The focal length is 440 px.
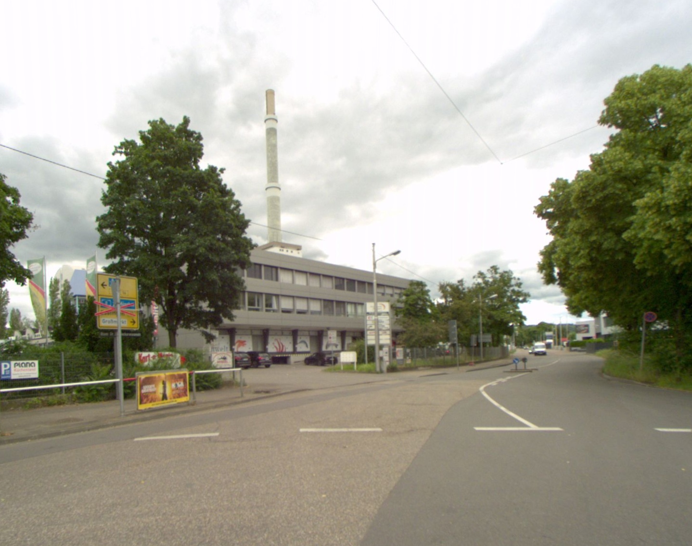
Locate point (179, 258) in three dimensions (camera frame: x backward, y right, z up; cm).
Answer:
(-1726, -675, 58)

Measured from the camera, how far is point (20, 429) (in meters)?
8.79

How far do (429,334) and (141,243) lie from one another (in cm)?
2909

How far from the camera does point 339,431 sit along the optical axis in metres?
8.65

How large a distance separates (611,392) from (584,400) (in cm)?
384

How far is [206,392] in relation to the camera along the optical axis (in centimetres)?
1645

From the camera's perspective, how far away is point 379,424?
9583 millimetres

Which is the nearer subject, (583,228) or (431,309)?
(583,228)

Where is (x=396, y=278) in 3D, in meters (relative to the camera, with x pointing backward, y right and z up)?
(-69.78, 7.41, -1.18)

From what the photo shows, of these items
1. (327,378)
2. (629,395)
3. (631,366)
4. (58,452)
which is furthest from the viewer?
(327,378)

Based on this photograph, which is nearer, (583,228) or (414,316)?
(583,228)

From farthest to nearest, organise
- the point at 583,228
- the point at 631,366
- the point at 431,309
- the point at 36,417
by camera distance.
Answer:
1. the point at 431,309
2. the point at 631,366
3. the point at 583,228
4. the point at 36,417

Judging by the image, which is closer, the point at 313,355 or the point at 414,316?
the point at 414,316

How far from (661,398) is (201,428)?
14.5 meters

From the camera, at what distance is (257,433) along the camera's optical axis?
8274mm

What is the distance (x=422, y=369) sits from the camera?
37.6 metres

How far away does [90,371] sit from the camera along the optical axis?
13.1m

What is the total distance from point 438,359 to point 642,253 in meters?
25.1

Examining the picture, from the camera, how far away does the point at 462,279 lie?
176 ft

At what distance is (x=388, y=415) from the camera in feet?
35.8

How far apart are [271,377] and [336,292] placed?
95.2ft

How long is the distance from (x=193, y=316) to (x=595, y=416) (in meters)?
17.2

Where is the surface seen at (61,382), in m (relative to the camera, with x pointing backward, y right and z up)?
(-12.16, -8.71, -3.28)
